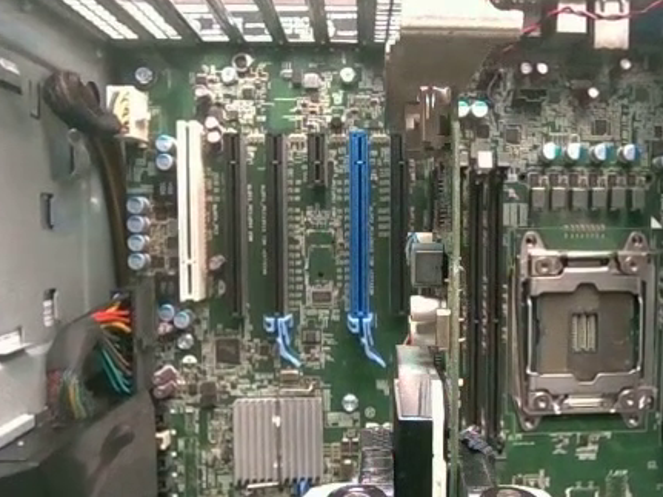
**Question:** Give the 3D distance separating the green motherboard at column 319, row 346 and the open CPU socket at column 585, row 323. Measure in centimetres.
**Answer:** 13.8 cm

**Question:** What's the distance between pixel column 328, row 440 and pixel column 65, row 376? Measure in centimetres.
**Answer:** 13.1 cm

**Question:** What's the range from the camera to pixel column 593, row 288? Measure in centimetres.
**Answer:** 29.9 cm

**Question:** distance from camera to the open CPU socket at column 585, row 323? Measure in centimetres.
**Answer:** 30.0 cm

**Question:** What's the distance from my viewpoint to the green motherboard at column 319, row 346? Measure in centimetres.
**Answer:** 31.0 cm

